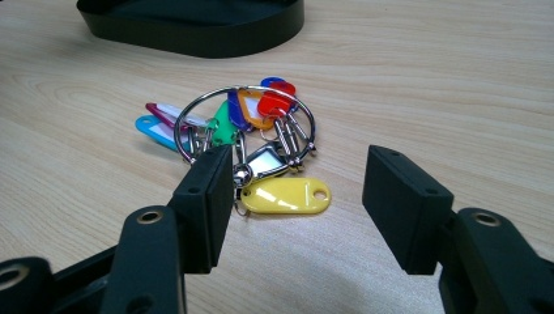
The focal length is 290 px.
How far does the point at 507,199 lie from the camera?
0.471ft

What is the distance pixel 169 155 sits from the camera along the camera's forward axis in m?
0.188

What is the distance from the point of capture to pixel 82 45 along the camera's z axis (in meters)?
0.327

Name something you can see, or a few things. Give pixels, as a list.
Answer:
- steel ring (244,127)

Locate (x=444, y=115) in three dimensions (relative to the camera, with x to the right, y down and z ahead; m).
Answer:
(0.113, -0.028, 0.190)

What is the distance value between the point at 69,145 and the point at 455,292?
0.240 metres

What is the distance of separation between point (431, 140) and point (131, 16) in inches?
15.56

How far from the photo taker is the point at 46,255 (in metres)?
0.146

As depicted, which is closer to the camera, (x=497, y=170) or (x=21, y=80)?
(x=497, y=170)

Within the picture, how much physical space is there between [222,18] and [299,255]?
30.5 centimetres

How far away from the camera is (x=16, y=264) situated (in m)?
0.056

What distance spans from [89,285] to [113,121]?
188 millimetres

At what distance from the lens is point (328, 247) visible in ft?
0.442

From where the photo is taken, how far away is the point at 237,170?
15.3cm

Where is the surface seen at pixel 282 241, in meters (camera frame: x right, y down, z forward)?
(0.003, 0.041, 0.139)

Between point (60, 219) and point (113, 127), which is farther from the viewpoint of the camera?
point (113, 127)

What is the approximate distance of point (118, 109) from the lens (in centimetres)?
23.1

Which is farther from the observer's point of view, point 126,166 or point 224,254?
point 126,166
